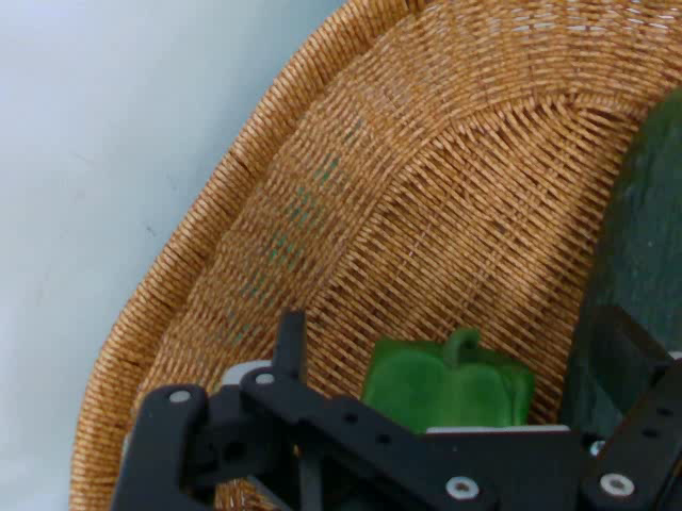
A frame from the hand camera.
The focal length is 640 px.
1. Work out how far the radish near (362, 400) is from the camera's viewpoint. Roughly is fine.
There isn't a radish in this view.
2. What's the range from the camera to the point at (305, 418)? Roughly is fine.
Maybe 12 centimeters.
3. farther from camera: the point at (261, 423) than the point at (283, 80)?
No
